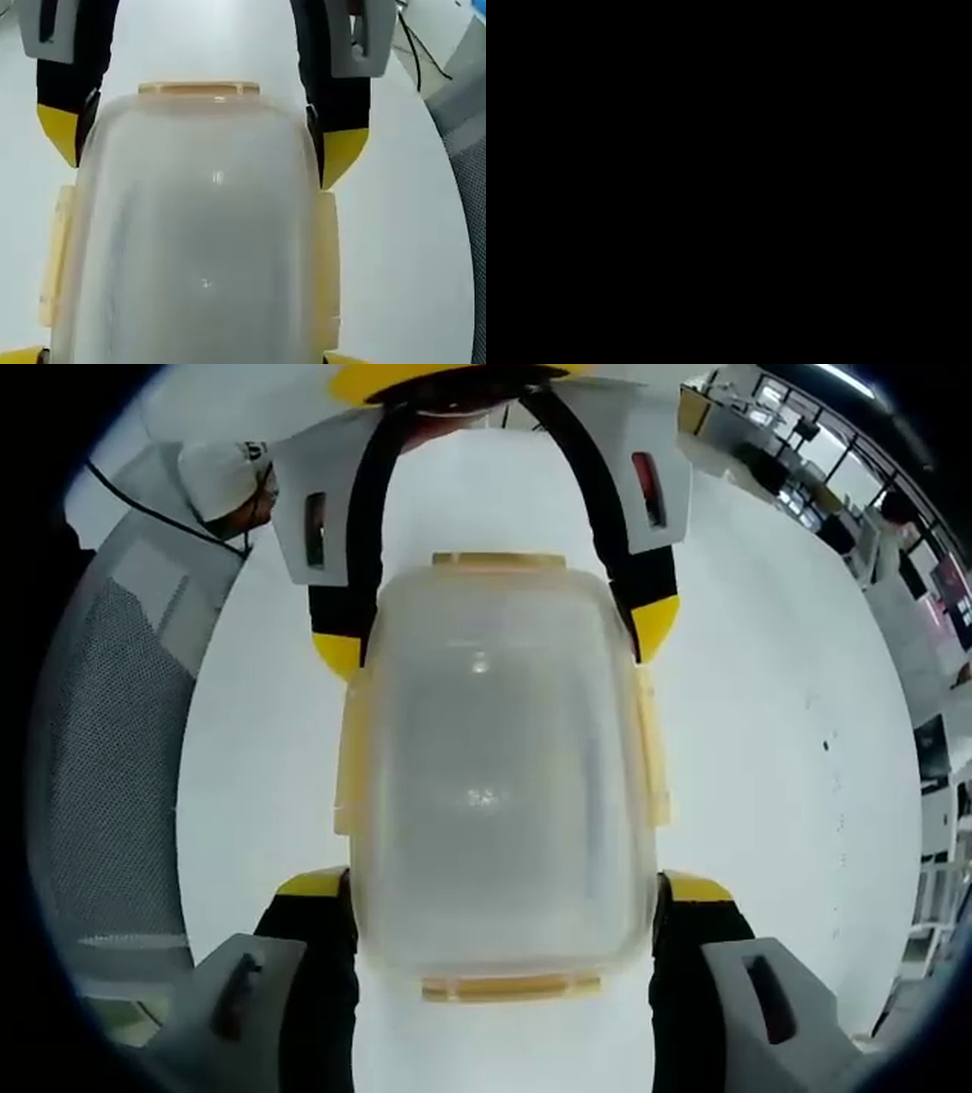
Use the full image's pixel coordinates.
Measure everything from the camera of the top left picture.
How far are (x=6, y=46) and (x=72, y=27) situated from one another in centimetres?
43.2

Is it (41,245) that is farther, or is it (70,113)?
(41,245)

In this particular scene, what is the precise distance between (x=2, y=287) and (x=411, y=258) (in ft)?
1.06

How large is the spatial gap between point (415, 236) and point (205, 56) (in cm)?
24.7

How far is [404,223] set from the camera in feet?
0.63

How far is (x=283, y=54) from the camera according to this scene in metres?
0.26

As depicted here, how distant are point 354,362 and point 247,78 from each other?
22.8 cm

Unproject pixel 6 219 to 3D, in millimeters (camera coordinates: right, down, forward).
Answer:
(-191, 23, 160)

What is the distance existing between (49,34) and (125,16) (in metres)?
0.30

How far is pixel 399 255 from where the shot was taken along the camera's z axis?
7.04 inches

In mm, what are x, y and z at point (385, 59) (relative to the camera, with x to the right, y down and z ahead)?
(50, -43, 76)

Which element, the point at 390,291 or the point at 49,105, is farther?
the point at 390,291

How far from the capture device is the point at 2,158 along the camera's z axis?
186 mm

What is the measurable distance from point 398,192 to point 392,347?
0.12 m

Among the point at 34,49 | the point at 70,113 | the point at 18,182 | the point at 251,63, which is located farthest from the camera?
the point at 251,63

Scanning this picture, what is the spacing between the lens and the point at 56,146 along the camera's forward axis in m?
0.10

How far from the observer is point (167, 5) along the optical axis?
12.07 inches

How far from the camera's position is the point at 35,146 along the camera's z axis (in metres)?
0.19

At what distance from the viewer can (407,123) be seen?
24.4 centimetres

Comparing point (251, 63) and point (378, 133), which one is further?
point (251, 63)

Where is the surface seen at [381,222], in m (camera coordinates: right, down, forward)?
(0.108, 0.026, 0.189)

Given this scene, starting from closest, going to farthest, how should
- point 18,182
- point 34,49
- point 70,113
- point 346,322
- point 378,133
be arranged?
point 34,49 < point 70,113 < point 346,322 < point 18,182 < point 378,133

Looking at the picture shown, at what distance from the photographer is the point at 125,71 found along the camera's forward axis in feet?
0.78
